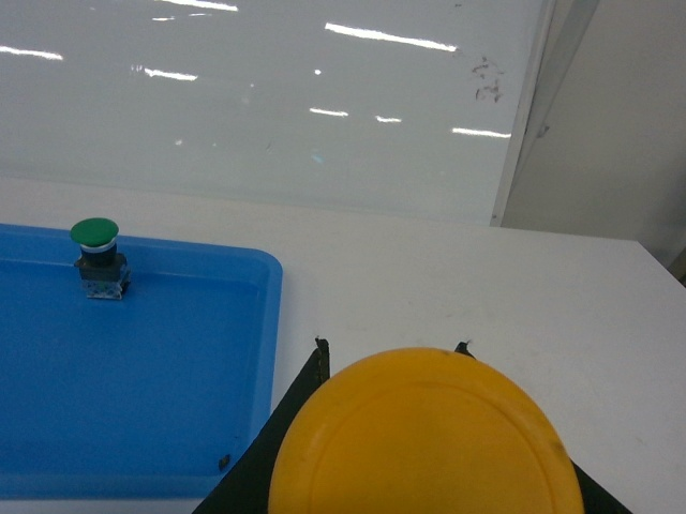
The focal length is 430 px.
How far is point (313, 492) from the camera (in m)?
0.061
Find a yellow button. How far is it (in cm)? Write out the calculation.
Position in the image: (423, 439)
Edges: (288, 431), (555, 431)
Span in pixels = 555 − 288 = 267 px
Actual span ≈ 4.1 cm
Depth = focal length × actual span / span in pixels = 430 × 4.1 / 267 = 6.6 cm
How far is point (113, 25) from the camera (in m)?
0.517
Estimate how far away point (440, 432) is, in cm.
6.3
